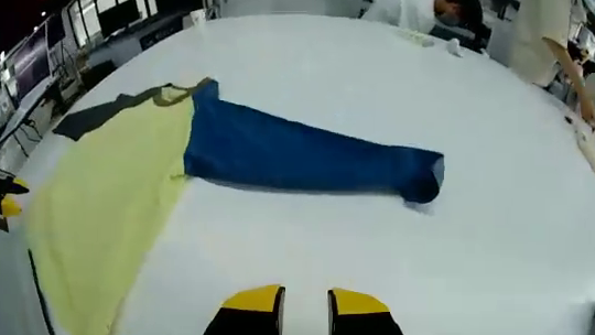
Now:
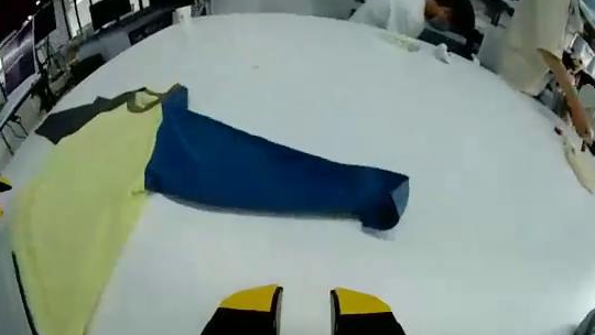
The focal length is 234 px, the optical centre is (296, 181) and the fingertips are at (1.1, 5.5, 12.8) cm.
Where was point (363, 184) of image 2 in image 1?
[401, 162]
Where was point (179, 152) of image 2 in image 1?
[217, 138]
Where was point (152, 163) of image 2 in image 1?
[190, 149]
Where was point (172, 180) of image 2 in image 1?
[212, 164]
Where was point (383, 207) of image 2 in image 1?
[423, 181]
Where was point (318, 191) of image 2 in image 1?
[362, 168]
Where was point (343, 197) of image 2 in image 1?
[382, 175]
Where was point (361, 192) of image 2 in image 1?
[400, 169]
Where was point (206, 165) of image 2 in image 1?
[248, 148]
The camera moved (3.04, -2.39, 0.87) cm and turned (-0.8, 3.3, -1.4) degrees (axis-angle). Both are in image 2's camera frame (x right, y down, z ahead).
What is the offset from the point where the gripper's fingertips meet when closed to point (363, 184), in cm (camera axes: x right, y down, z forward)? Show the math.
Same point in image 1: (401, 162)
Lens distortion: too large to triangulate
Depth by eye ≈ 22.6 cm
Right of the camera ≈ 6.6 cm
Down from the camera ≈ 0.4 cm
From the fingertips = (right, down, depth) - fingertips = (6.6, 0.4, 22.6) - (1.1, 5.5, 12.8) = (5.5, -5.1, 9.8) cm
If I closed now, would that point be between the fingertips? no
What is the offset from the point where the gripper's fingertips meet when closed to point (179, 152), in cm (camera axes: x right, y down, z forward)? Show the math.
Same point in image 1: (217, 138)
Lens distortion: too large to triangulate
Depth by eye ≈ 25.4 cm
Right of the camera ≈ -14.1 cm
Down from the camera ≈ -3.4 cm
From the fingertips = (right, down, depth) - fingertips = (-14.1, -3.4, 25.4) - (1.1, 5.5, 12.8) = (-15.2, -8.9, 12.6) cm
If I closed now, would that point be between the fingertips? no
